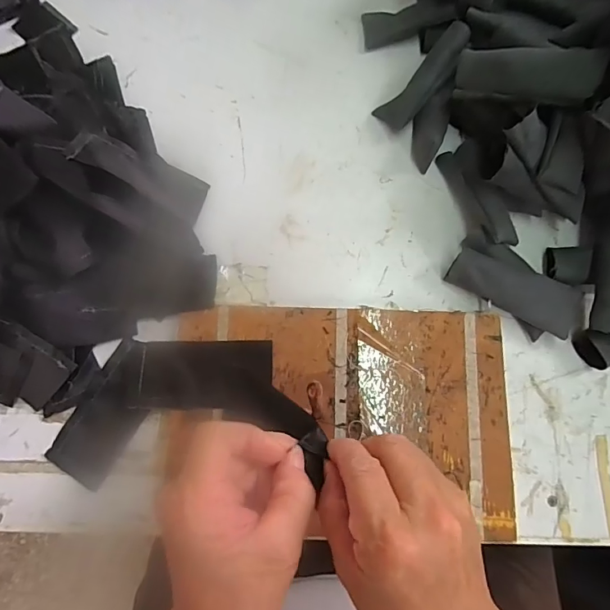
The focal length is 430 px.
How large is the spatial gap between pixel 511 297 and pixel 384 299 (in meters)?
0.104

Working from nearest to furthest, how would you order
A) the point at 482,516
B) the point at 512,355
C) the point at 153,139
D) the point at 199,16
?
1. the point at 482,516
2. the point at 512,355
3. the point at 153,139
4. the point at 199,16

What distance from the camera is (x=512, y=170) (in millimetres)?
339

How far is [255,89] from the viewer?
441 mm

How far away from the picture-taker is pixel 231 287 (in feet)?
1.265

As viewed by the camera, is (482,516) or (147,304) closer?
(482,516)

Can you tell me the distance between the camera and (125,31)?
0.457 meters

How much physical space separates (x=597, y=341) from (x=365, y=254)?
0.201 metres

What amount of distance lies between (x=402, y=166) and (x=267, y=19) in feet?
0.744

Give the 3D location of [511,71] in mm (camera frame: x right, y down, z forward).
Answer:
(165, -187, 344)

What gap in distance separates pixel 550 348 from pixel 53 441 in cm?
42.4

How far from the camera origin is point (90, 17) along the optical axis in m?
0.459

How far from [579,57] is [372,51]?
0.659ft

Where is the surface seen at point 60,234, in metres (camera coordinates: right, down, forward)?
(-0.189, -0.055, 0.333)

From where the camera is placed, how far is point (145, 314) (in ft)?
1.234

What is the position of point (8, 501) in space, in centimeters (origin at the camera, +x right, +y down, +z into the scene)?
(-23.7, 15.7, 34.4)

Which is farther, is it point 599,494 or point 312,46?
point 312,46

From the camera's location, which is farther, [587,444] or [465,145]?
[465,145]

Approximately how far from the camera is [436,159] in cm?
41.1

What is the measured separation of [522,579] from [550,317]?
231mm

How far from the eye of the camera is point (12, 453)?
13.85 inches

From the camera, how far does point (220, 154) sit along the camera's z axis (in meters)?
0.419

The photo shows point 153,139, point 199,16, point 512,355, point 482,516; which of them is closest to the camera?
point 482,516
